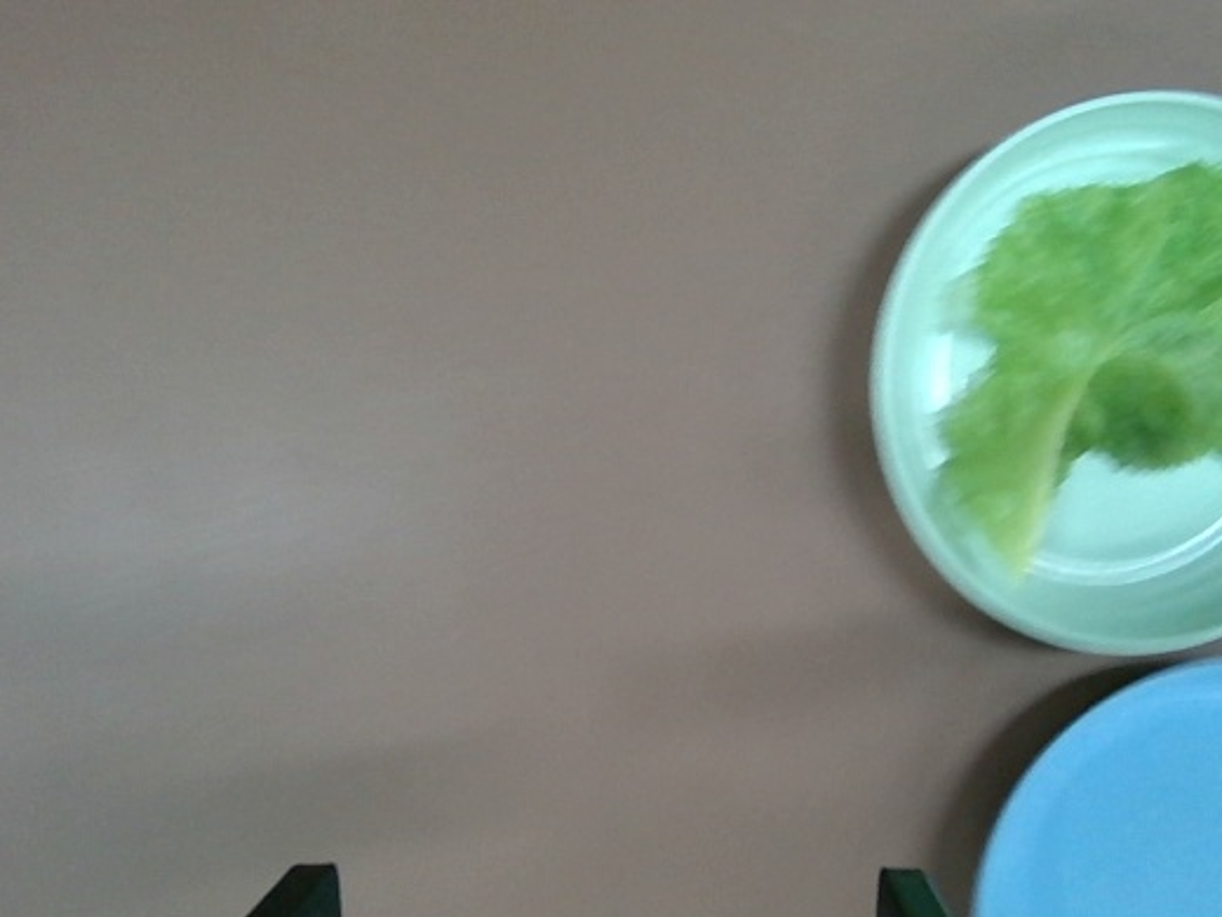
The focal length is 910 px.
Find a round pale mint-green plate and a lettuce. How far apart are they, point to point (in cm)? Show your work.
Round pale mint-green plate: pixel (1157, 563), depth ≈ 34.6 cm
Lettuce: pixel (1152, 323), depth ≈ 32.4 cm
Difference in the image plane ≈ 8.7 cm
Depth difference = 34.6 - 32.4 = 2.2 cm
Straight-line distance = sqrt(difference in the image plane^2 + depth difference^2) = sqrt(8.7^2 + 2.2^2) = 9.0 cm
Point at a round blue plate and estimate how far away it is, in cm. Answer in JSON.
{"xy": [1199, 859], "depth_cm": 36.4}
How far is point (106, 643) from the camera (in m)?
0.34
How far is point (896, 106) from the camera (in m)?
0.34
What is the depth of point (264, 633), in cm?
34.6
